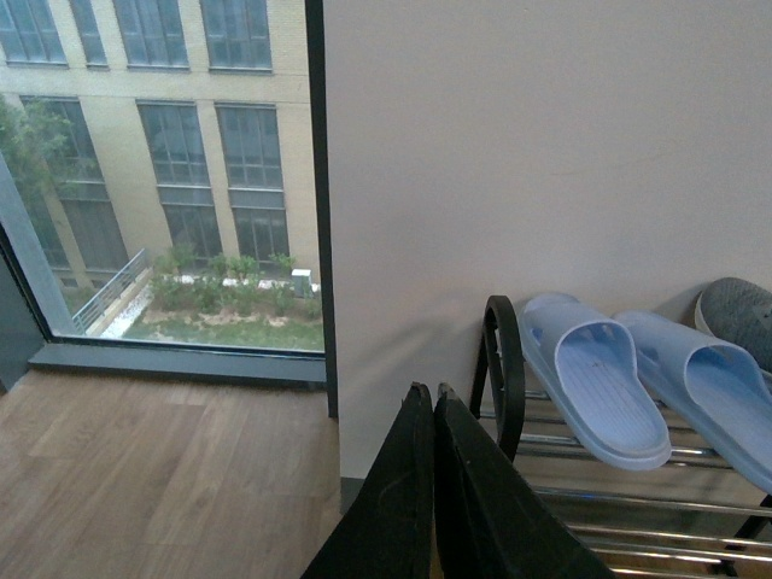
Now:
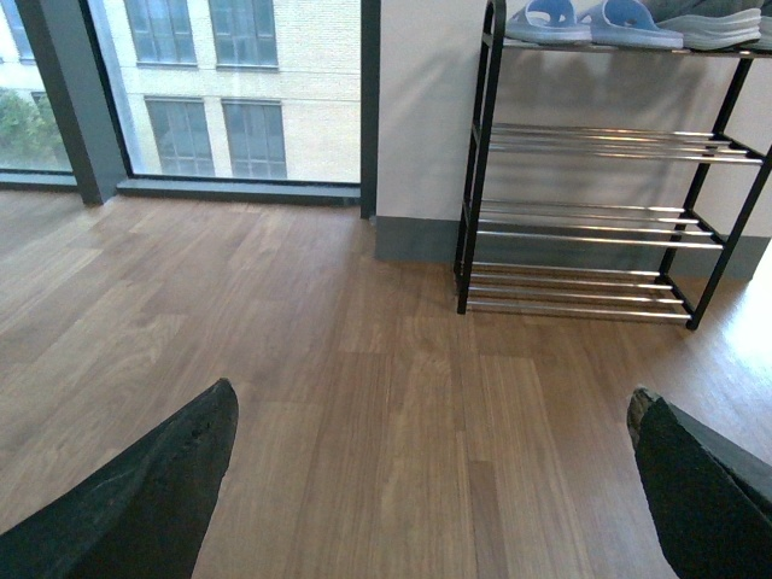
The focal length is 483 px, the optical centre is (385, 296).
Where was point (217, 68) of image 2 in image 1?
[210, 70]
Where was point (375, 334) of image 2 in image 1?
hidden
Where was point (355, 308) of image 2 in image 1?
hidden
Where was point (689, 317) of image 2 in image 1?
hidden
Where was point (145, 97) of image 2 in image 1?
[136, 100]
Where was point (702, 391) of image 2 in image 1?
hidden
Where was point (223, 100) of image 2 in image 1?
[216, 104]
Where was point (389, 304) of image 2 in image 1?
hidden
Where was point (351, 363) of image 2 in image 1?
hidden
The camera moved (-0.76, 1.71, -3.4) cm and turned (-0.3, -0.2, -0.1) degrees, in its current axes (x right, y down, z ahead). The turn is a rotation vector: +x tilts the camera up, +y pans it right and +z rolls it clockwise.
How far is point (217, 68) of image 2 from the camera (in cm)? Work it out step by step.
Same point in image 1: (210, 70)
Lens distortion: small
With the camera's turn undone = (210, 70) rotated by (0.3, 0.2, 0.1) degrees = (212, 67)
Disparity in x = 212 − 217 = -5 px, too small to triangulate
Estimated depth ≈ 160.9 cm
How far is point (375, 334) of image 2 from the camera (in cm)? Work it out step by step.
Same point in image 1: hidden, so can't triangulate
Estimated depth ≈ 96.1 cm
